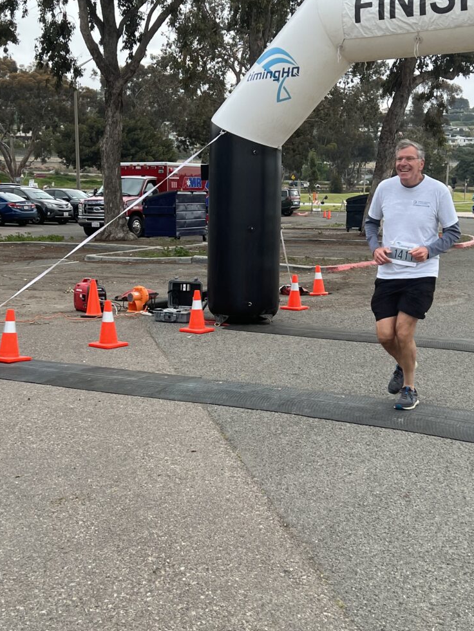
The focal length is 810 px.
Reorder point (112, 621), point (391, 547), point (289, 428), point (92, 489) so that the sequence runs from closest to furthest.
point (112, 621)
point (391, 547)
point (92, 489)
point (289, 428)

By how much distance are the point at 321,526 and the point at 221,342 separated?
4.97 metres

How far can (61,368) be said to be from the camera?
296 inches

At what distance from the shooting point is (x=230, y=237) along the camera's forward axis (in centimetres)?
948

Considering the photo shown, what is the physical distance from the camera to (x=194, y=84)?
83.7 feet

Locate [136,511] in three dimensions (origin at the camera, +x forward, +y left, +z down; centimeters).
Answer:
(417, 52, 101)

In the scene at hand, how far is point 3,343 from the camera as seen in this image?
7821mm

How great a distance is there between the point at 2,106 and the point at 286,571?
69.5 m

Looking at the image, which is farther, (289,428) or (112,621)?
(289,428)

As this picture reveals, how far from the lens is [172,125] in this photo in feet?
210

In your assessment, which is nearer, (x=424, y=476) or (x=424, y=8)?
(x=424, y=476)

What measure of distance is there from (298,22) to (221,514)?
6721mm

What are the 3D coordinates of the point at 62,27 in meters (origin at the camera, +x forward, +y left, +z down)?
(25.10, 5.43, -8.94)

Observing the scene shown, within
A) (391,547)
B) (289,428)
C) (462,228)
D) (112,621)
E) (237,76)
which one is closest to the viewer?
(112,621)

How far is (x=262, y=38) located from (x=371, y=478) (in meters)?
25.4

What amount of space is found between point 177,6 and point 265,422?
2087cm

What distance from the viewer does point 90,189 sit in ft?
253

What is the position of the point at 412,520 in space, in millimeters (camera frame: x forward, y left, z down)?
(4063, -882, 1029)

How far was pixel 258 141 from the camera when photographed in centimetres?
933

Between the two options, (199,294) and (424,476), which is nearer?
(424,476)

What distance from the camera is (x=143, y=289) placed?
11.0 m

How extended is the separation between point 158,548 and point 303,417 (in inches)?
93.7

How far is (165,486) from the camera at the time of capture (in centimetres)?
453
